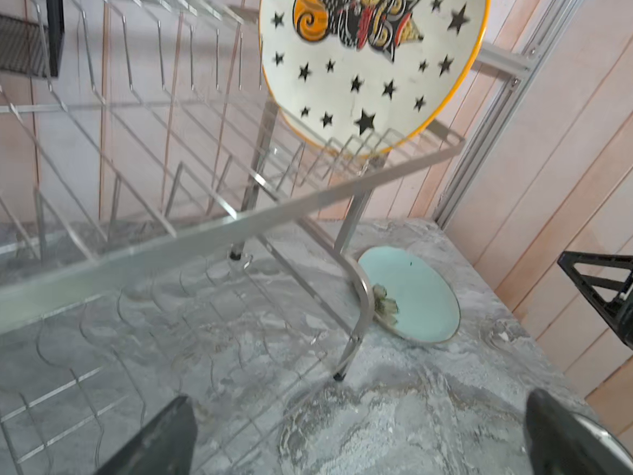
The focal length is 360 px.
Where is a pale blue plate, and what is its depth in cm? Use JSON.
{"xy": [418, 290], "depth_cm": 64.9}
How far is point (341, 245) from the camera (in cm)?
40.4
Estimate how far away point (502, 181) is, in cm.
77.4
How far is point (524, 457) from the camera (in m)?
0.471
